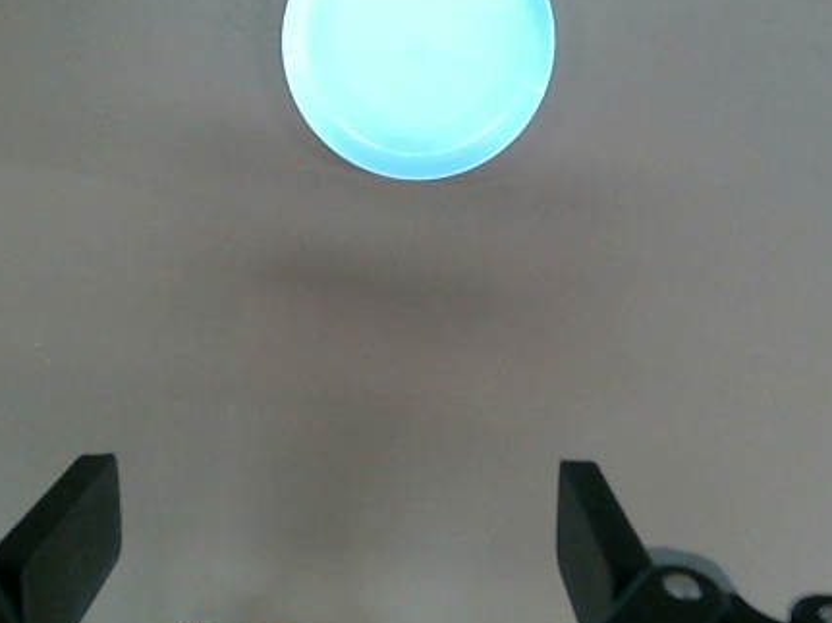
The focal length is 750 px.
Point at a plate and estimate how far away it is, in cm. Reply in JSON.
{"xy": [417, 20], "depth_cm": 51.7}
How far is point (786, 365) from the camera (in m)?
0.592
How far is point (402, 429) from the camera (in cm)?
60.2
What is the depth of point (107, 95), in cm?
53.0
